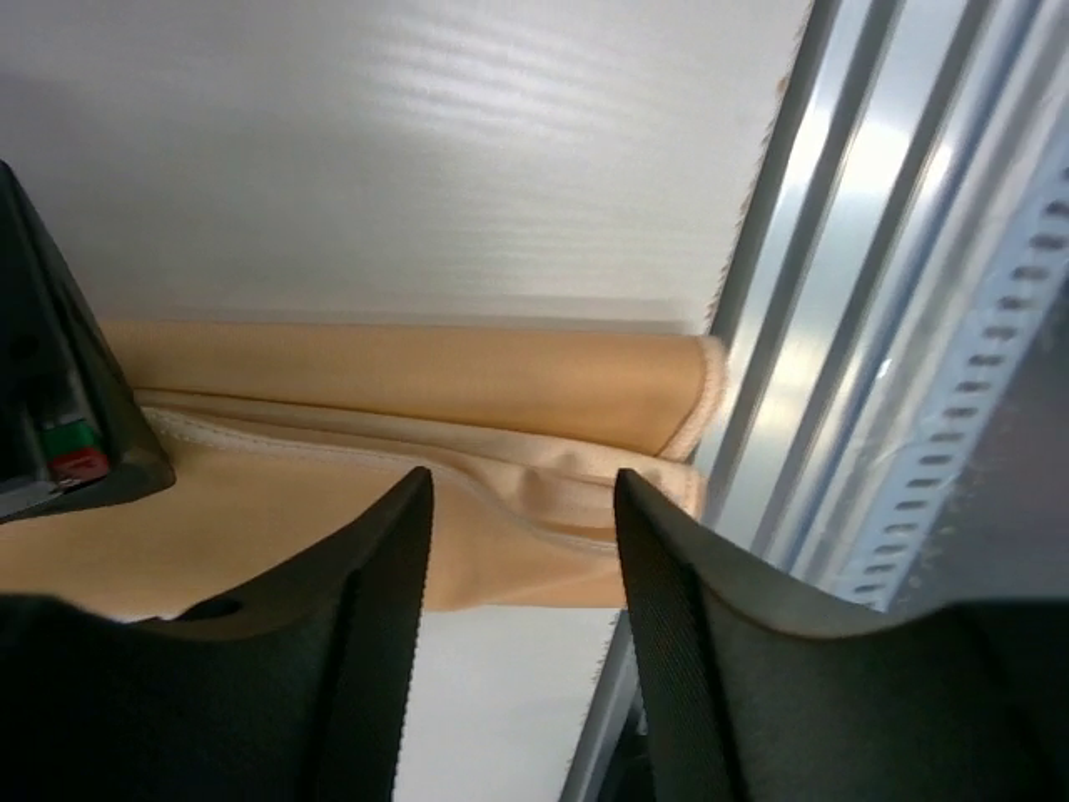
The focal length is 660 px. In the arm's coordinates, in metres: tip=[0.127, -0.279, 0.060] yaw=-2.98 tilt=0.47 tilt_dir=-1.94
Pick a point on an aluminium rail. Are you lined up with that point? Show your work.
Aluminium rail: pixel (869, 301)
Going straight down, the gripper lands at: (483, 399)
Offset right in the picture ≈ 0.131 m
Offset up in the picture ≈ 0.018 m
Picture right, in the arm's axes = (cos(yaw), sin(yaw)) = (cos(-2.98), sin(-2.98)) = (-0.987, -0.161)
Picture up, in the arm's axes = (-sin(yaw), cos(yaw)) = (0.161, -0.987)
Move = offset right × picture right + offset up × picture up = 0.131 × (-0.987, -0.161) + 0.018 × (0.161, -0.987) = (-0.126, -0.039) m
New position = tip + move = (0.127, -0.279) + (-0.126, -0.039) = (0.001, -0.318) m
Length of the move = √((-0.126)² + (-0.039)²) = 0.132 m
Lined up (within 0.02 m)? 0.132 ≥ 0.02, so no
